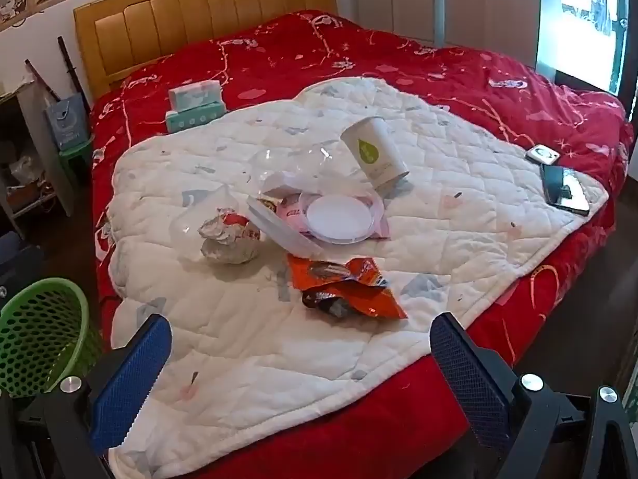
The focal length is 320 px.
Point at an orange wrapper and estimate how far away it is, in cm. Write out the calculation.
Location: (358, 282)
Edges: (292, 282), (389, 288)
Size in the image = √((389 − 292)² + (288 − 282)²) = 97 px
True size ≈ 8.3 cm
Distance from the camera = focal length × true size / size in the image = 320 × 8.3 / 97 = 27.4 cm
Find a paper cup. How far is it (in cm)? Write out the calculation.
Location: (370, 140)
Edges: (357, 121), (397, 180)
Size in the image = √((397 − 357)² + (180 − 121)²) = 71 px
True size ≈ 8.9 cm
Distance from the camera = focal length × true size / size in the image = 320 × 8.9 / 71 = 40.1 cm
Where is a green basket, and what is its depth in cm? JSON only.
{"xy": [48, 341], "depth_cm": 49.5}
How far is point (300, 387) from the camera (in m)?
0.208
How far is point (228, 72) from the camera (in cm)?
126.4
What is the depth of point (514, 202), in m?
0.367
